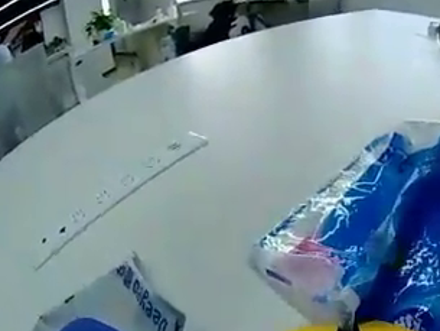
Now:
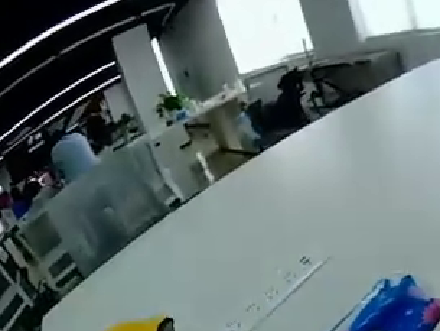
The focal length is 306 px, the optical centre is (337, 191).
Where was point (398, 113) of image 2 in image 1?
[323, 37]
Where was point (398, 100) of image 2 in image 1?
[326, 36]
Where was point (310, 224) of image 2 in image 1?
[194, 115]
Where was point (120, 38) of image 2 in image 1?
out of view
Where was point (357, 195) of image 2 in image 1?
[253, 92]
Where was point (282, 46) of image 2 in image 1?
out of view
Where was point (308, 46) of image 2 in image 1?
out of view
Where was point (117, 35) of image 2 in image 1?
out of view
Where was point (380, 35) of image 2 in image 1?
out of view
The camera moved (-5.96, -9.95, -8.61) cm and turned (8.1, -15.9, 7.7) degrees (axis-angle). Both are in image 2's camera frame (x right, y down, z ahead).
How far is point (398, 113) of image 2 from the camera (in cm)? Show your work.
Same point in image 1: (323, 37)
Lens distortion: too large to triangulate
Depth by eye ≈ 103.7 cm
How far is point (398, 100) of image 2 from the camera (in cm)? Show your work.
Same point in image 1: (326, 36)
Lens distortion: too large to triangulate
Depth by eye ≈ 117.1 cm
